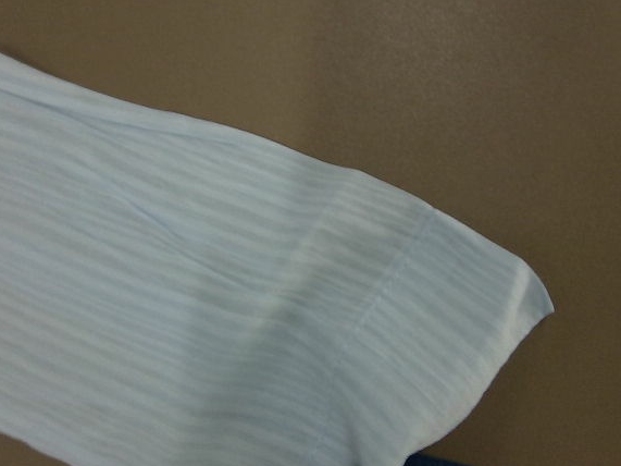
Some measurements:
Estimate, in the real 3D scene, the distance from the spot at <212, 425> to the spot at <618, 397>. No need to be exact. Answer: 13 cm
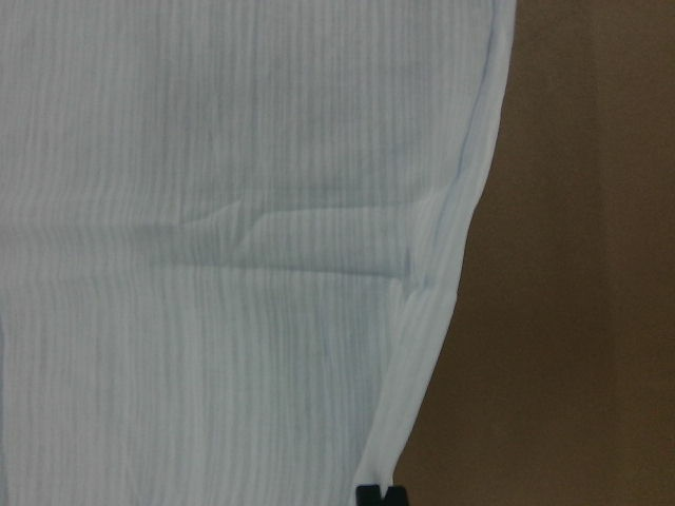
Estimate, in the real 3D scene, the distance from the spot at <234, 113> to the spot at <577, 151>. No need to be exact. Answer: 16 cm
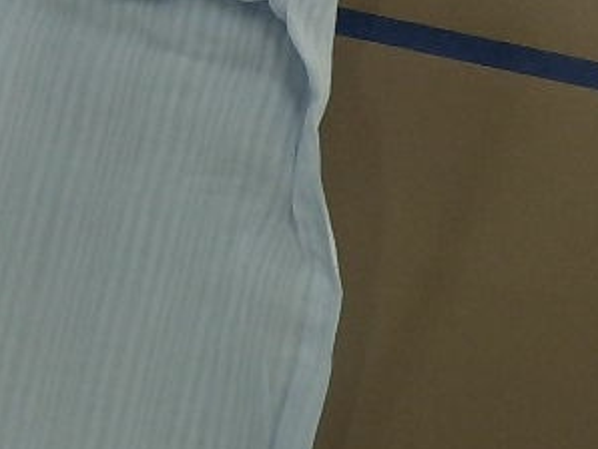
Estimate, in the real 3D scene, the distance from the spot at <364, 361> to the spot at <484, 373>. No need to be exact. Answer: 4 cm
